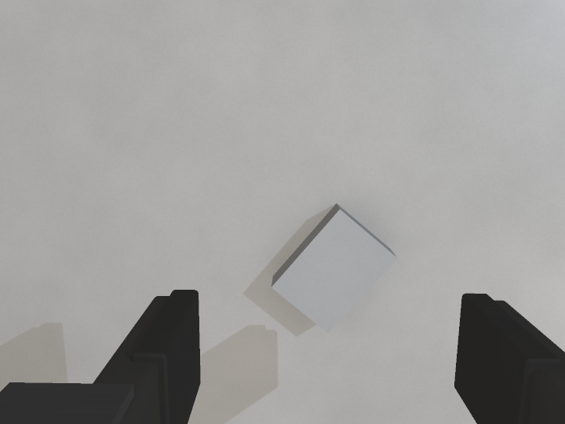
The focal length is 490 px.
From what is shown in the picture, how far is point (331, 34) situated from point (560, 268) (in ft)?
0.41

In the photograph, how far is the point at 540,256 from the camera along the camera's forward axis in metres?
0.19

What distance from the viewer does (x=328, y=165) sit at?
185 millimetres

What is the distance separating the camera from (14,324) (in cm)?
19.9

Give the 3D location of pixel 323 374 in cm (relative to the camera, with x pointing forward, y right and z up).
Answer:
(20.0, 1.7, -6.6)

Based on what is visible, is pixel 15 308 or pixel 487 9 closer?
pixel 487 9

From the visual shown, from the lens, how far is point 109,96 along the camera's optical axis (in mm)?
183

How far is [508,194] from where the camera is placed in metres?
0.18

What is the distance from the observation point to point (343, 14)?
0.18 metres

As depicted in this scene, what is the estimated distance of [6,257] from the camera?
195 millimetres

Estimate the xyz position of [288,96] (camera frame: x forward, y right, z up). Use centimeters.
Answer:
(18.1, 0.2, 4.2)

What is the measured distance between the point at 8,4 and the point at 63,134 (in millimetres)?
50

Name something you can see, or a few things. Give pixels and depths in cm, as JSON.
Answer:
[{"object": "block", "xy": [333, 268], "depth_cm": 17.8}]

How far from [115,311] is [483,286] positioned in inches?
5.75

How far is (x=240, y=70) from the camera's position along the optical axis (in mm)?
180

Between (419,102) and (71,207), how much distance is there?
138mm
